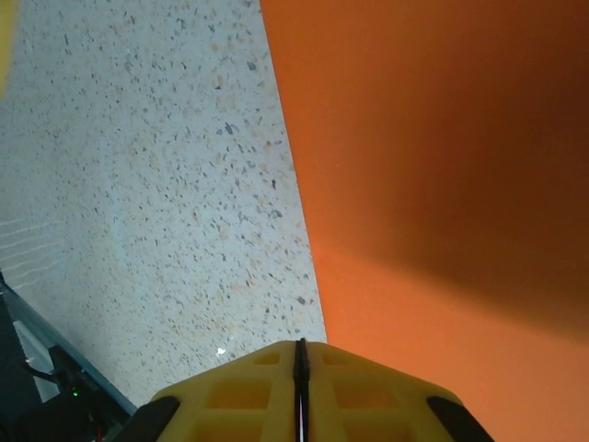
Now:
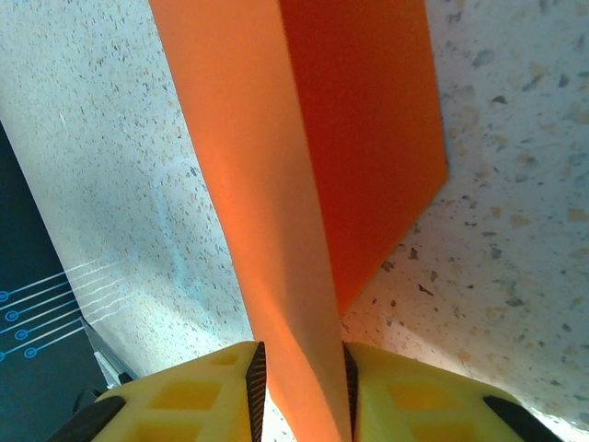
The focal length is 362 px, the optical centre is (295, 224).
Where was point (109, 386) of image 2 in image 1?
[29, 360]
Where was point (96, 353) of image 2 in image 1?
[15, 322]
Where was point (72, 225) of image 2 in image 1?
[13, 174]
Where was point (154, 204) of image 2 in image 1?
[155, 161]
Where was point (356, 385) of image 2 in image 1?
on the gripper
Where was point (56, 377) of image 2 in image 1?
out of view
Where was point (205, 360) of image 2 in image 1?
on the gripper
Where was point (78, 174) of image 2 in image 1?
[40, 115]
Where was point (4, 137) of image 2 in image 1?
out of view
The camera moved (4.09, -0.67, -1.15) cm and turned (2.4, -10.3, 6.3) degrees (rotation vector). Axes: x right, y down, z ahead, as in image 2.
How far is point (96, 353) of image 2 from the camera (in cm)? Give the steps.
Same point in image 1: (15, 322)
Lens distortion: small
Without the rotation = (15, 322) rotated by (-2.4, 10.3, -6.3) degrees = (116, 351)
Shift in x = 116 - 96 = 20 px
Pixels from centre = 116 - 295 = -179 px
Depth = (focal length · move right - pixels from centre · move ahead) / shift = (362 · 4.09 - (-179) · (-1.15)) / 20 = (1480.58 - 205.85) / 20 = 1274.73 / 20 = 63.7 cm
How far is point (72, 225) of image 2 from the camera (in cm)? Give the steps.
Same point in image 1: (13, 174)
Lens distortion: small
Without the rotation = (13, 174) rotated by (-2.4, 10.3, -6.3) degrees = (104, 218)
Shift in x = 104 - 72 = 32 px
Pixels from centre = 104 - 295 = -191 px
Depth = (focal length · move right - pixels from centre · move ahead) / shift = (362 · 4.09 - (-191) · (-1.15)) / 32 = (1480.58 - 219.65) / 32 = 1260.93 / 32 = 39.4 cm
